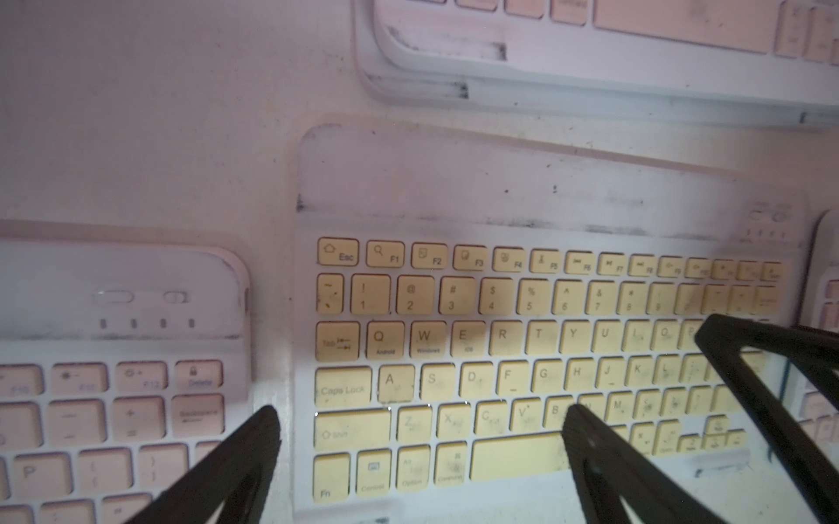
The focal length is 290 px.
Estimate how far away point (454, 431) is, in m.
0.13
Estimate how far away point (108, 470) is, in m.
0.10
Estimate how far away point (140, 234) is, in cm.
9.4
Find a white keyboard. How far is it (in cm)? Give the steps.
Location: (514, 275)
Edge pixels: (545, 497), (553, 146)
Apparent size = √((553 − 545)² + (497 − 146)²) = 351 px
Actual size ≈ 15.4 cm
Depth = focal length × actual size / apparent size = 290 × 15.4 / 351 = 12.7 cm
